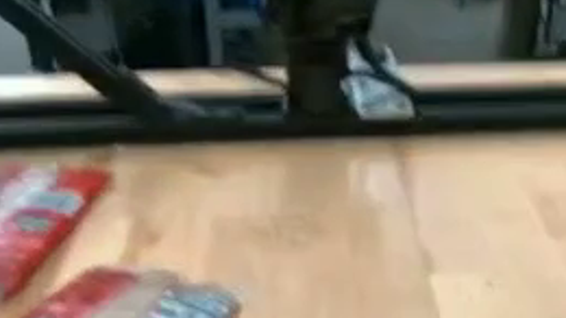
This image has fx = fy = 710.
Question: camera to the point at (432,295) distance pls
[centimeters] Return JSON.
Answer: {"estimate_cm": 41.5}

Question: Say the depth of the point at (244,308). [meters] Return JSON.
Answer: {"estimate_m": 0.416}

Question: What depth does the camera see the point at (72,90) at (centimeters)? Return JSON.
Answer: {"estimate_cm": 72.0}

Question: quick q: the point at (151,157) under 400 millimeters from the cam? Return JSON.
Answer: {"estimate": false}

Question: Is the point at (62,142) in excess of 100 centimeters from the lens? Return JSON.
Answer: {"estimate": false}

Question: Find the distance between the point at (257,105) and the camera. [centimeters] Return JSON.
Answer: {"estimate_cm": 64.1}

